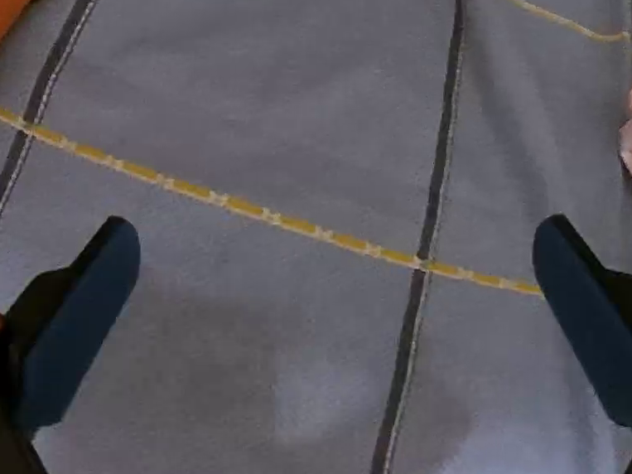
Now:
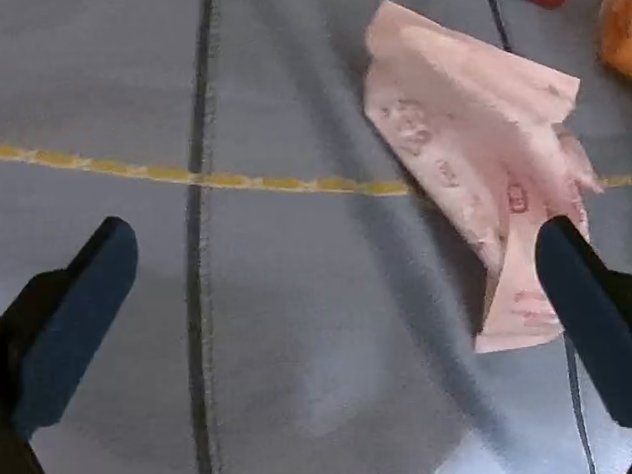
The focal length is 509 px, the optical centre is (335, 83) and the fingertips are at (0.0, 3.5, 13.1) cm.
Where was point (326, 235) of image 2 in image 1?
[515, 328]
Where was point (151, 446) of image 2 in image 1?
out of view
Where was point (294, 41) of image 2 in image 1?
[526, 159]
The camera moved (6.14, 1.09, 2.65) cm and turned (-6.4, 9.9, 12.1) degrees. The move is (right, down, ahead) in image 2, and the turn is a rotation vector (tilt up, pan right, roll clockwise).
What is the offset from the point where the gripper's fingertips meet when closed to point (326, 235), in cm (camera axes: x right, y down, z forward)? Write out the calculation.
Same point in image 1: (515, 328)
Lens distortion: too large to triangulate
Estimated depth ≈ 17.6 cm
Right of the camera = (x - centre x) × depth / focal length = (326 - 335) × 17.6 / 509 = -0.3 cm
Down from the camera = (y - centre y) × depth / focal length = (235 - 83) × 17.6 / 509 = 5.3 cm
From the fingertips = (right, down, depth) - fingertips = (-0.3, 5.3, 17.6) - (0.0, 3.5, 13.1) = (-0.3, 1.8, 4.5) cm
Would closing now pinch that exact spot? no
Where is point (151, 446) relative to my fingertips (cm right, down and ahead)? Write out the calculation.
Same point in image 1: out of view, so can't triangulate
Estimated depth ≈ 12.7 cm
Right of the camera ≈ -6.0 cm
Down from the camera ≈ 11.9 cm
From the fingertips = (right, down, depth) - fingertips = (-6.0, 11.9, 12.7) - (0.0, 3.5, 13.1) = (-6.0, 8.4, -0.4) cm
Would closing now pinch that exact spot? no
